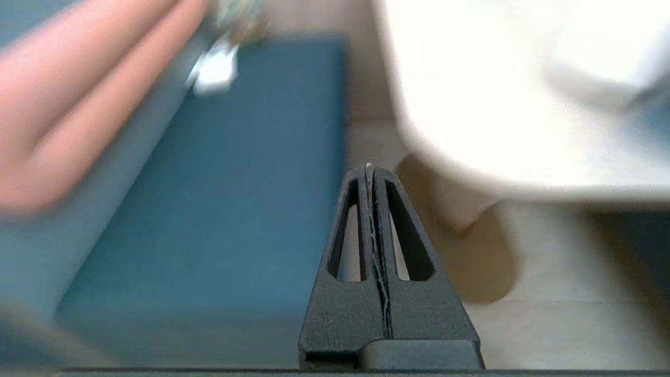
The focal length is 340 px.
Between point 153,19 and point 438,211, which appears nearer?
point 153,19

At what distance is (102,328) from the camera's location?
570 mm

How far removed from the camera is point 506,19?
0.742 metres

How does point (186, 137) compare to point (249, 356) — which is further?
point (186, 137)

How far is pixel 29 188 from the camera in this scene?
0.487 m

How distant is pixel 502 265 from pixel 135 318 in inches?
39.06

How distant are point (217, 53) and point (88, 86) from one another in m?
0.648

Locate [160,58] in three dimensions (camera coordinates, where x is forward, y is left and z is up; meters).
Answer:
(0.825, 0.426, 0.329)

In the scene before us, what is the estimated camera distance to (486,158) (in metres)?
0.423

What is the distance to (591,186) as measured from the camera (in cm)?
39.2

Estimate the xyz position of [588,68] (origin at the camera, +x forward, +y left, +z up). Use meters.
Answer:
(0.494, -0.370, 0.184)

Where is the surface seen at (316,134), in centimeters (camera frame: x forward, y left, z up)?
(87.0, 4.8, 15.0)

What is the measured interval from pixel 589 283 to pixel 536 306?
20.7 centimetres

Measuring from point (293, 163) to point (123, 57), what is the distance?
422 millimetres

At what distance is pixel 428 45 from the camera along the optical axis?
0.657 meters

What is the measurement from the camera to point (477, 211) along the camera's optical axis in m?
1.062

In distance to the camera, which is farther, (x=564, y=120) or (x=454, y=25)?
(x=454, y=25)

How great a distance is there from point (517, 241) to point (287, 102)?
0.902 meters

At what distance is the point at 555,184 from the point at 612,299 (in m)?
0.927

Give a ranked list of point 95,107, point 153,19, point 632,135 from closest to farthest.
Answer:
point 632,135, point 95,107, point 153,19

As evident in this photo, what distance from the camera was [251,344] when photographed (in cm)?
64.7

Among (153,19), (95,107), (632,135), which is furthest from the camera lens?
(153,19)

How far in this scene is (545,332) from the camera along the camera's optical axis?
964 millimetres
